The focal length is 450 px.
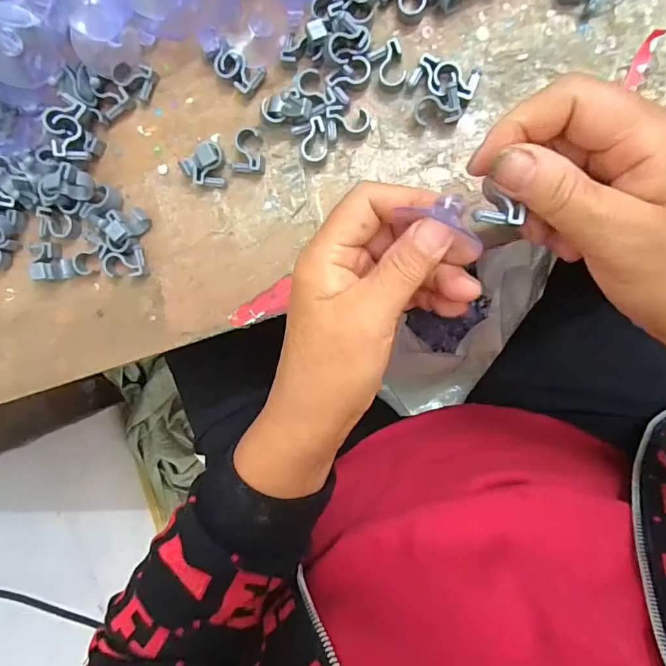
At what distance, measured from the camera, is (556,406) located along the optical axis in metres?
0.41

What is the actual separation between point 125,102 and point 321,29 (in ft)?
0.41

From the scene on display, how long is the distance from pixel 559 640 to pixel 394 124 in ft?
0.88

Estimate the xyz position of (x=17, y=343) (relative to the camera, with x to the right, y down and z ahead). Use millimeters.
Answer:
(-207, 6, 292)

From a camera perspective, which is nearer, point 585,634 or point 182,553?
point 585,634

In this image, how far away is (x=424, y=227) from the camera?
0.20 meters

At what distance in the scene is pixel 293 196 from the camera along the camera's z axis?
0.879 feet

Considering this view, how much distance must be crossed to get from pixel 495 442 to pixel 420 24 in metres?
0.27

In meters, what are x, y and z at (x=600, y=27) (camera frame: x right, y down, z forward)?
(0.147, -0.168, 0.247)

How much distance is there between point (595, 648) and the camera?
19.1cm

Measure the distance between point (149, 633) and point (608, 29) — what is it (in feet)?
1.35

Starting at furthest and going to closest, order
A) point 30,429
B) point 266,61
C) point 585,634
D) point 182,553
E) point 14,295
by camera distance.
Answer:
point 30,429
point 14,295
point 266,61
point 182,553
point 585,634

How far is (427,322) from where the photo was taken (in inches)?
32.24

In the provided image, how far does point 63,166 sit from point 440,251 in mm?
226

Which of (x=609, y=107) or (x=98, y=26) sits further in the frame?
(x=98, y=26)

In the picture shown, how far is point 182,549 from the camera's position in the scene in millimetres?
239

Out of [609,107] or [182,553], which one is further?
[182,553]

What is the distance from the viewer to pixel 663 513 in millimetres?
255

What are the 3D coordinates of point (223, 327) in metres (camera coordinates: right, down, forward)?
(-0.068, -0.004, 0.278)

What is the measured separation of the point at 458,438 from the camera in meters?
0.32

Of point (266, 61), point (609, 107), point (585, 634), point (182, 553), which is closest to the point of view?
point (609, 107)

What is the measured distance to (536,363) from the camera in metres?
0.44

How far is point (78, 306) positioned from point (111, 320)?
0.02 meters
